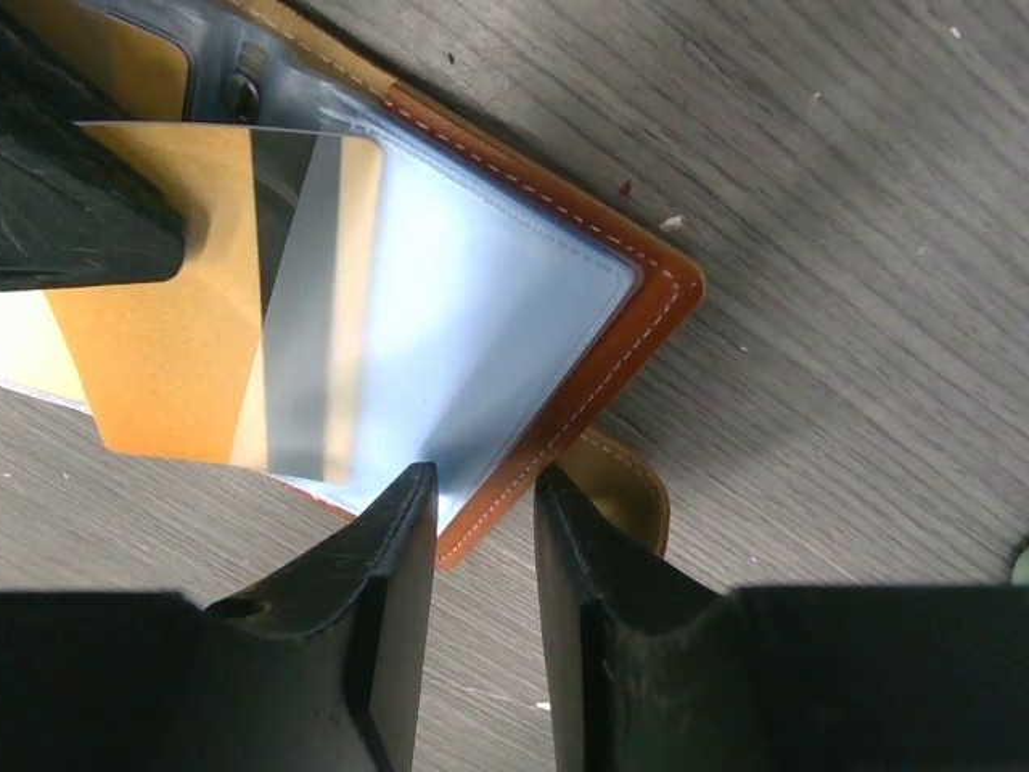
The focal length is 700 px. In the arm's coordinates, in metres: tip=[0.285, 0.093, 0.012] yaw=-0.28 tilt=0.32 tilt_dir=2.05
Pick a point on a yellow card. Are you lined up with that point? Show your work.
Yellow card: pixel (168, 332)
Going straight down, the gripper lands at: (481, 479)
Gap right in the image ≈ -0.056 m
Gap up in the image ≈ 0.036 m
Image right, in the arm's axes = (cos(yaw), sin(yaw)) = (cos(-0.28), sin(-0.28)) = (0.961, -0.276)
Image up, in the arm's axes = (-sin(yaw), cos(yaw)) = (0.276, 0.961)
Move = gap right · image right + gap up · image up = -0.056 · (0.961, -0.276) + 0.036 · (0.276, 0.961) = (-0.044, 0.050) m
Target = tip + move = (0.285, 0.093) + (-0.044, 0.050) = (0.241, 0.143) m
Length of the move = √((-0.044)² + 0.050²) = 0.067 m
Lined up (within 0.02 m)? 0.067 ≥ 0.02, so no
